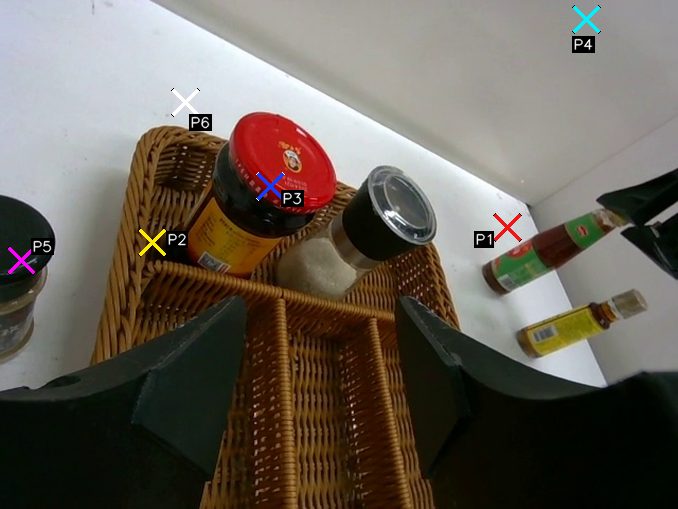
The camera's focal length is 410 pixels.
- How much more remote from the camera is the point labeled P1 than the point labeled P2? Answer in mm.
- Approximately 439mm.
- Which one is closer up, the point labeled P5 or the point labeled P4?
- The point labeled P5.
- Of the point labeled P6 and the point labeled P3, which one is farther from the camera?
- The point labeled P6.
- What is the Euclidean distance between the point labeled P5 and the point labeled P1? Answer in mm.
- Approximately 730mm.
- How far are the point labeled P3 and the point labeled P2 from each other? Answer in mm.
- Approximately 137mm.
